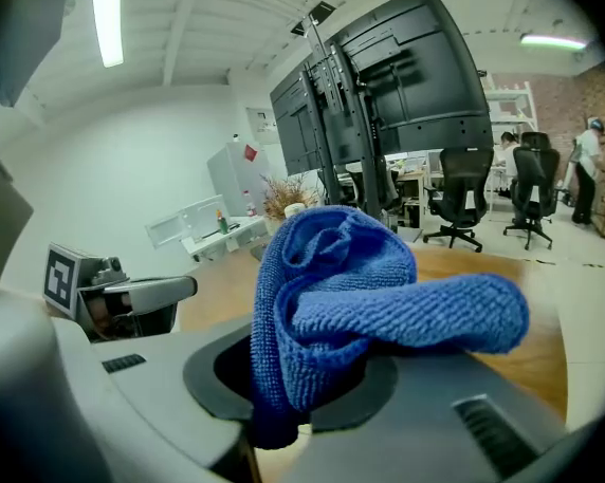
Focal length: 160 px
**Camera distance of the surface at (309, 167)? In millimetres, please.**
~945 millimetres.

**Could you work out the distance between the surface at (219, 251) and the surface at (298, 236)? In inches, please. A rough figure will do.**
~50 inches.

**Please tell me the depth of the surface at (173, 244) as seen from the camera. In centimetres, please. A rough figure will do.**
~161 centimetres.

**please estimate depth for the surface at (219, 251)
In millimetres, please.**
~1172 millimetres.

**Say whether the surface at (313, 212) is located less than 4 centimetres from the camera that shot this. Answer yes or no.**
No.

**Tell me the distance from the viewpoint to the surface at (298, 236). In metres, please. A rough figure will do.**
~0.10 metres.

